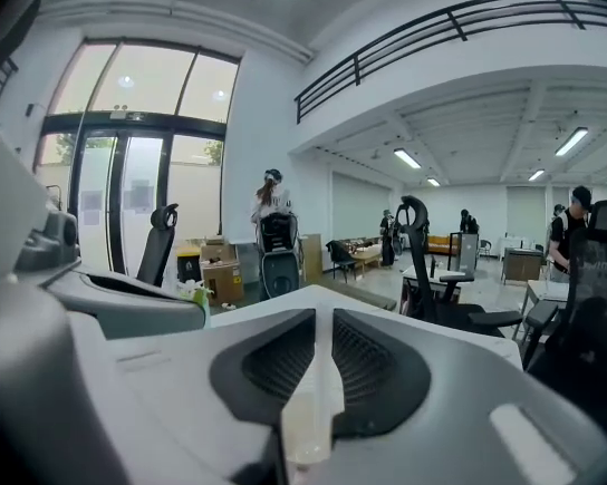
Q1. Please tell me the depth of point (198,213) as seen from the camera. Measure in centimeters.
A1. About 262.8 cm.

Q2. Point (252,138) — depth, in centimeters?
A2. It's 263.5 cm away.

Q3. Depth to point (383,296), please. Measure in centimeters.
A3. Its depth is about 259.4 cm.

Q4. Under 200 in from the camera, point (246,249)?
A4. yes

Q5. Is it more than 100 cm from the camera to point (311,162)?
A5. yes

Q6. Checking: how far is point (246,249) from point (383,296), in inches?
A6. 93.5 in or so.

